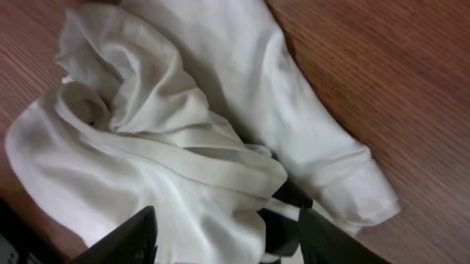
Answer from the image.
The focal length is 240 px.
Input: What's the lateral misalignment of the white cloth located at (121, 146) relative to the jaws? A rough figure will do. Say it as you would aloud.
Output: Left: seventy-four millimetres
Input: how far forward along the approach axis is the white cloth relative to the finger tips
A rough figure will do. Say it as you would aloud.
Output: Sixty-seven millimetres
